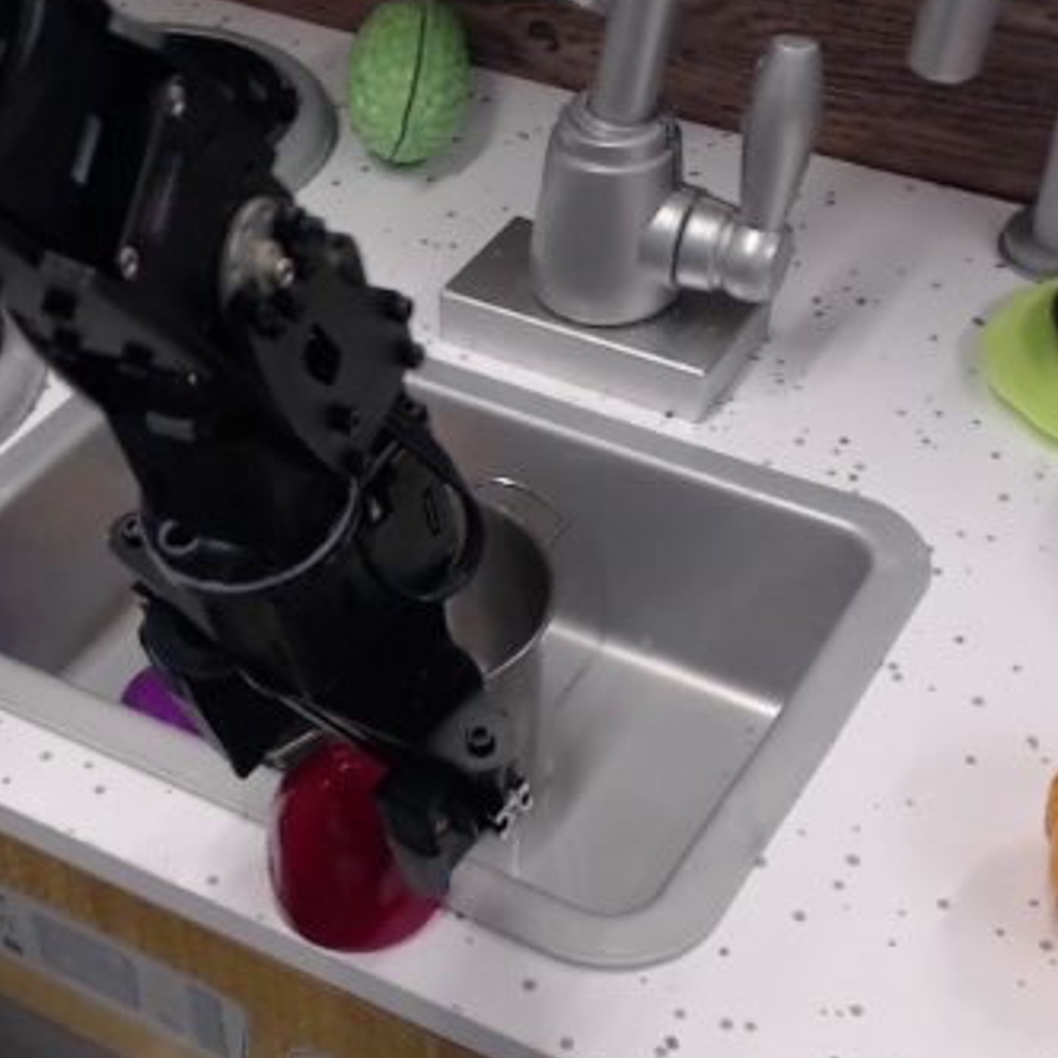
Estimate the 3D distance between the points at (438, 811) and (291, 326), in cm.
11.9
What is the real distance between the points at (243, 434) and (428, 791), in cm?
9.6
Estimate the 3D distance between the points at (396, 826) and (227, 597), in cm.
7.4
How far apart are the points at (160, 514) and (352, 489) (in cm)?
3.4
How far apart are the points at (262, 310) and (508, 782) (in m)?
0.128
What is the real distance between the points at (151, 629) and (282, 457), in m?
0.097
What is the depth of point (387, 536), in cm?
36.2
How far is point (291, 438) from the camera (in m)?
0.306
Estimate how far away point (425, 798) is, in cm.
37.7
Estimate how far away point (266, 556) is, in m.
0.337
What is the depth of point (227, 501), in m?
0.326
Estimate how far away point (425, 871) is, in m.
0.405
